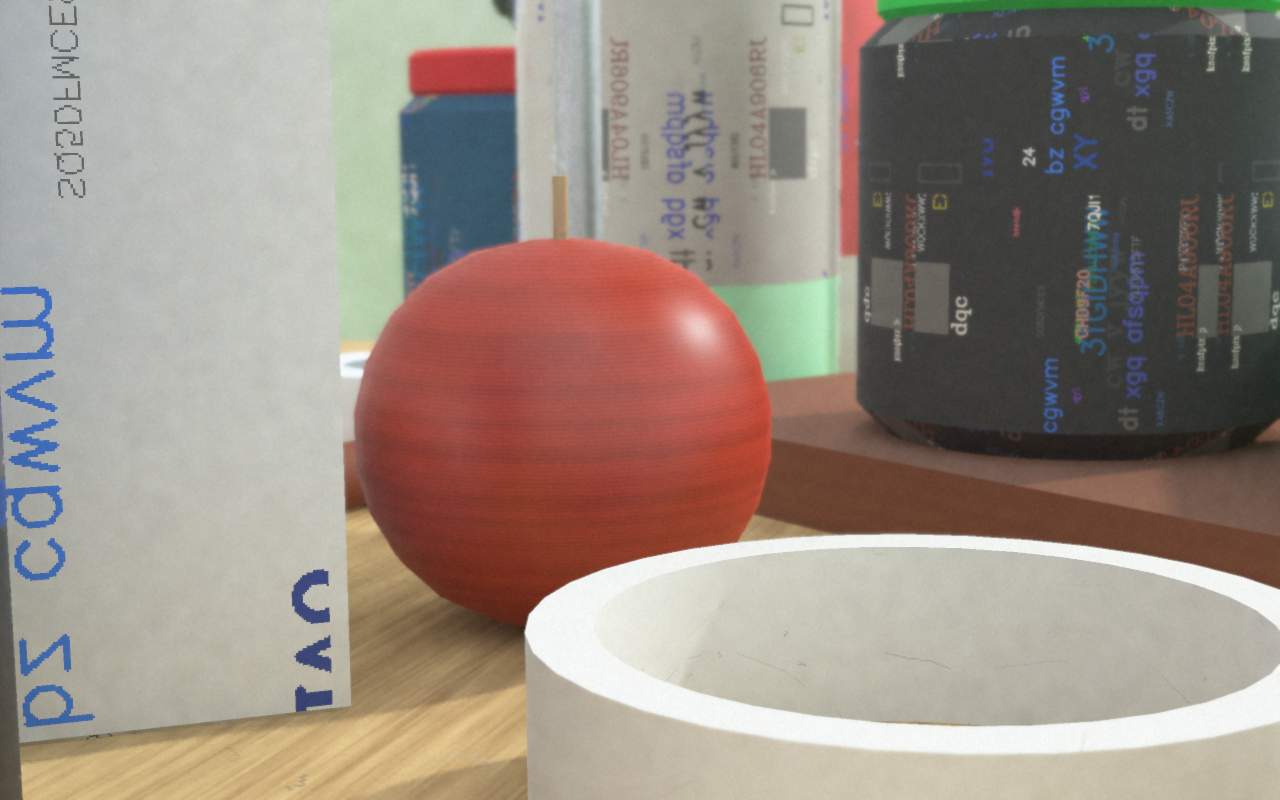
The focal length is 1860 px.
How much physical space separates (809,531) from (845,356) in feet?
0.735

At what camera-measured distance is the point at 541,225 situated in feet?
1.609

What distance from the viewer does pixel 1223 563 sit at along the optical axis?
294mm

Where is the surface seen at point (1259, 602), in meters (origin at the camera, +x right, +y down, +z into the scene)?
(0.072, 0.024, 0.217)

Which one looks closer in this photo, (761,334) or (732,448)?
(732,448)

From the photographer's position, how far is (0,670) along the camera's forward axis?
185 millimetres

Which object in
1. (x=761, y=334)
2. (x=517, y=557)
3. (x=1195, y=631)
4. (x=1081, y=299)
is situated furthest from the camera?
(x=761, y=334)

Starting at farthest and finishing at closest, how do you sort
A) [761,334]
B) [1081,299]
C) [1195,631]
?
[761,334], [1081,299], [1195,631]

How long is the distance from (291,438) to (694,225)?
0.235 m

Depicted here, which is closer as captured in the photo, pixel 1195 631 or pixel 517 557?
pixel 1195 631

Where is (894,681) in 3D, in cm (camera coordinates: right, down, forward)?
(3.4, 3.8, 25.0)

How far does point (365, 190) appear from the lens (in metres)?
1.050

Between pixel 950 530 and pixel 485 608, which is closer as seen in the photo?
pixel 485 608

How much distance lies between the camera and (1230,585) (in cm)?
22.5

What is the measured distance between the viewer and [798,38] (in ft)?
1.561

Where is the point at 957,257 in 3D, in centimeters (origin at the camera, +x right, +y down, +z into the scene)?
(6.0, -2.7, 35.0)

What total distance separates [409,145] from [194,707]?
379 millimetres

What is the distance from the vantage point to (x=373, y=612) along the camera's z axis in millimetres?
311

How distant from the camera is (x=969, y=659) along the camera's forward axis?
0.814 ft

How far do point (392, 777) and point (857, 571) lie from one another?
66 mm

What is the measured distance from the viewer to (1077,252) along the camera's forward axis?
13.40 inches

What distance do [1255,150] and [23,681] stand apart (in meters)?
0.235

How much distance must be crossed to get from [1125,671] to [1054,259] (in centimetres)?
12.2
